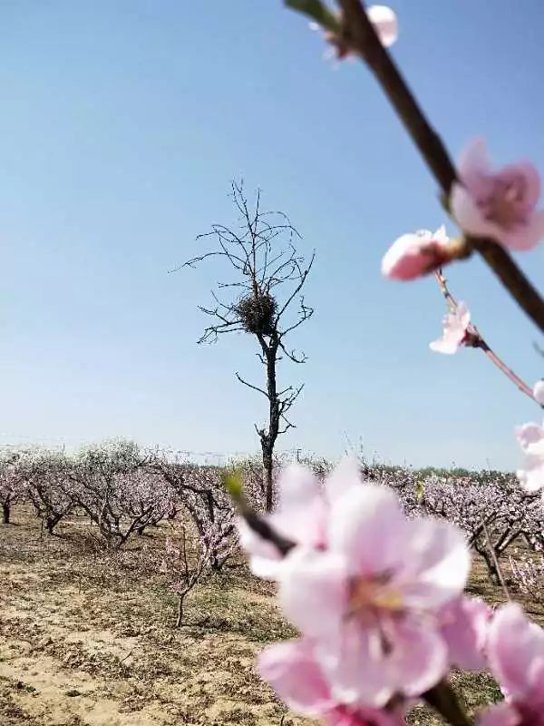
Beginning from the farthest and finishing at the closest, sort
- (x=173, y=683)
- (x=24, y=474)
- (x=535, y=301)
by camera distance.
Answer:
1. (x=24, y=474)
2. (x=173, y=683)
3. (x=535, y=301)

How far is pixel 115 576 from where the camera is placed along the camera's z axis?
8.73m

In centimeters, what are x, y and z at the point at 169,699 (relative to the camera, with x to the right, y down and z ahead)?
(-81, 265, 458)

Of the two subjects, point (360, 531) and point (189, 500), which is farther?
point (189, 500)

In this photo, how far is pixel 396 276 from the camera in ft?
1.49

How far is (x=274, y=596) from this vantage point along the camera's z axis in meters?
8.45

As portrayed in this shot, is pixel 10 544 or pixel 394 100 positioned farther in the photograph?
pixel 10 544

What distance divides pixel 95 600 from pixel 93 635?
144cm

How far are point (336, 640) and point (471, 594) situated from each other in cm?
873

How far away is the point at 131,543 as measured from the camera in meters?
12.1

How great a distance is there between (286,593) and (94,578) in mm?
9088

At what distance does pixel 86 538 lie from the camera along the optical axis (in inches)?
468

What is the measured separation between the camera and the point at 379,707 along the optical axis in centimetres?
37

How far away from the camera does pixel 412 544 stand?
365 millimetres

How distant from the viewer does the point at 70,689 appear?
4.63 metres

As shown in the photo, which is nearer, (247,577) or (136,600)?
(136,600)

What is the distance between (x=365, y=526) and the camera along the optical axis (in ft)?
1.16

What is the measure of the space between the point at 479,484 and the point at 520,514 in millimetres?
7375

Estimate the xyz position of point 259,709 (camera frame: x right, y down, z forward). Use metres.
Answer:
(-0.09, 2.67, 4.48)

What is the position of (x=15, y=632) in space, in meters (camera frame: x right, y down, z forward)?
(-2.60, 2.73, 5.88)

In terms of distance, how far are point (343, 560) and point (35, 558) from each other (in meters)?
10.6

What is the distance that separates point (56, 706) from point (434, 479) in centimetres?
1208

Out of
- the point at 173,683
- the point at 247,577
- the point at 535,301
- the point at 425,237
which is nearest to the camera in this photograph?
the point at 535,301
